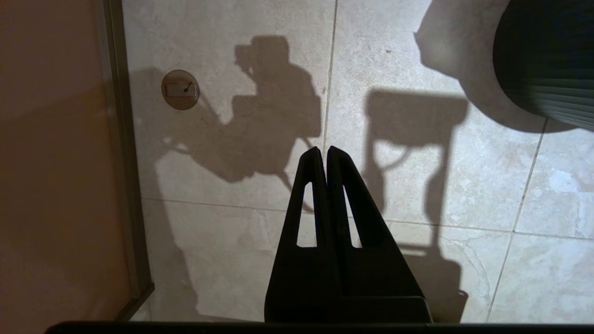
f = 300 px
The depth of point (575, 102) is 29.4 centimeters.
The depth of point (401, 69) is 41.8 centimeters.
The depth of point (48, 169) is 34.4 centimeters.
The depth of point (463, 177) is 44.9 centimeters.
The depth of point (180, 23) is 42.9 centimeters.
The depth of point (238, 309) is 56.0 centimeters.
